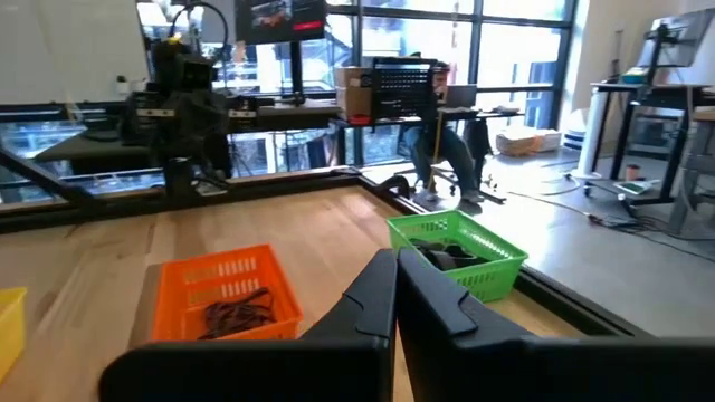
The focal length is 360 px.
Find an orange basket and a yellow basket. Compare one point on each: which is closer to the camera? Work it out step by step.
Orange basket: at (219, 277), depth ~ 39.7 cm
Yellow basket: at (11, 295), depth ~ 32.7 cm
Compare the depths: 32.7 < 39.7
Closer: yellow basket
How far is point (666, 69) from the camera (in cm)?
295.0
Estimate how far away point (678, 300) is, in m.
1.794
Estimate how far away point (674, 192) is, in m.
2.974
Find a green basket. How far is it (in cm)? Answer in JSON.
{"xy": [448, 227], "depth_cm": 51.2}
